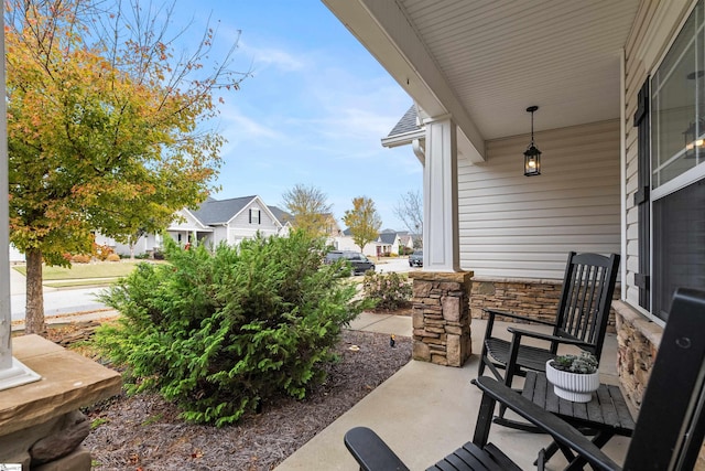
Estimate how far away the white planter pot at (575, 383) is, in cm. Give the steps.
Edge pixels: (545, 372), (599, 385)
Real size ≈ 26.2 cm
Size in pixels = √((599 - 545)² + (385 - 372)²) = 56 px
Focal length ≈ 330 px
Distance from the camera = focal length × real size / size in pixels = 330 × 26.2 / 56 = 154.4 cm
